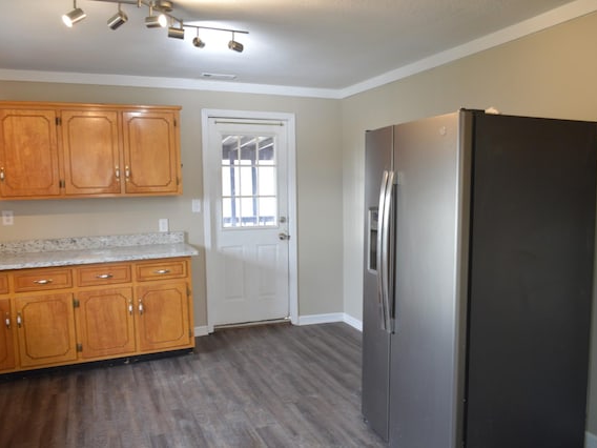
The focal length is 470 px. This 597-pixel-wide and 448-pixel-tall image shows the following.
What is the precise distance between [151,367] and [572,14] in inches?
146

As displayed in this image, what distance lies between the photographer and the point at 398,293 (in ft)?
7.85

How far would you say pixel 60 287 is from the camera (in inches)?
140

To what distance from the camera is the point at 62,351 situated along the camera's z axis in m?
3.60

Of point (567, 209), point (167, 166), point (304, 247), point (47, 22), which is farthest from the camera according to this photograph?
point (304, 247)

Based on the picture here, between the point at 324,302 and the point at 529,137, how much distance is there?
3198mm

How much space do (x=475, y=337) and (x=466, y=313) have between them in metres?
0.12

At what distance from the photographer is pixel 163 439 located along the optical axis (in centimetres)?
273

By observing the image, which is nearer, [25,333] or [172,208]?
[25,333]

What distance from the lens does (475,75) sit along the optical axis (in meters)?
3.15

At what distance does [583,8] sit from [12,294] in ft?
13.3

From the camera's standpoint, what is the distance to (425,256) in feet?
7.24

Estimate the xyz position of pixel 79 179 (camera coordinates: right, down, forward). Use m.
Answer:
(-1.79, -0.36, 3.82)

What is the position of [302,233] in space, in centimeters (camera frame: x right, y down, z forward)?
(4, 10, 484)

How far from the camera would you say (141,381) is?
351cm

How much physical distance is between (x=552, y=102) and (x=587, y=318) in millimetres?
1191

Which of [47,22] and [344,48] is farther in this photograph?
[344,48]

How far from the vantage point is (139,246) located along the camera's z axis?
422cm

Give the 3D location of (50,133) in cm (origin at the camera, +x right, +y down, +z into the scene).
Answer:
(-196, -72, 371)

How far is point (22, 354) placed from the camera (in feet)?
11.5

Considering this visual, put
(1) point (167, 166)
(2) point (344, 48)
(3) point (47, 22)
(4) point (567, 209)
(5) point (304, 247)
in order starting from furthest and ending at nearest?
(5) point (304, 247), (1) point (167, 166), (2) point (344, 48), (3) point (47, 22), (4) point (567, 209)

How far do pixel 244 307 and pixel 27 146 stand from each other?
2.39m

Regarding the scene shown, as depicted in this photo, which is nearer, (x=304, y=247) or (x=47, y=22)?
(x=47, y=22)
